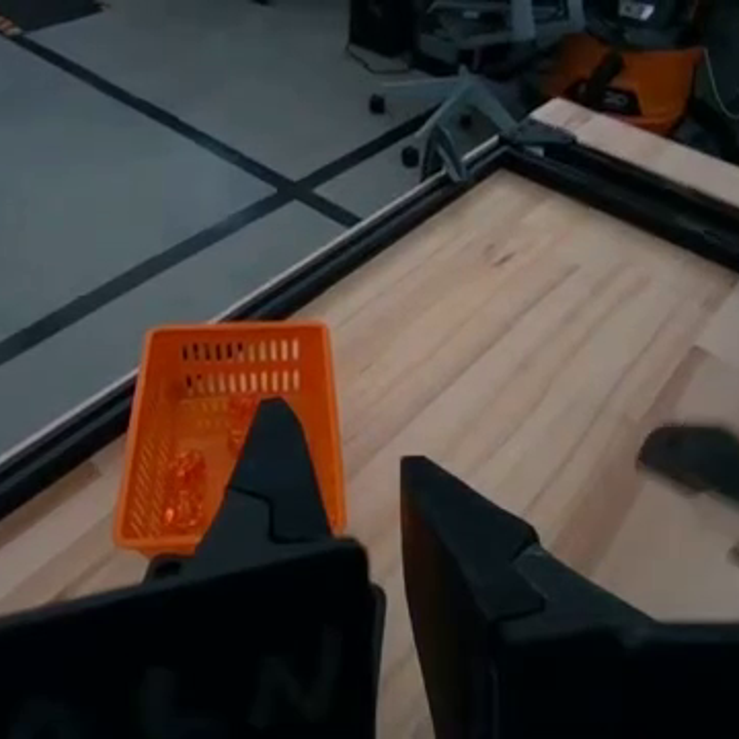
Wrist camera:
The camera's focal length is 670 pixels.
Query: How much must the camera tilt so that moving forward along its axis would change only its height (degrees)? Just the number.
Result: 43
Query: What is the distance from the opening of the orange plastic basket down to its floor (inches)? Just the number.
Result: 2.2
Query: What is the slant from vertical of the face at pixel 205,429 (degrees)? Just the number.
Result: 82
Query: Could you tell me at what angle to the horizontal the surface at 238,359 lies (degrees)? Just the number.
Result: 81
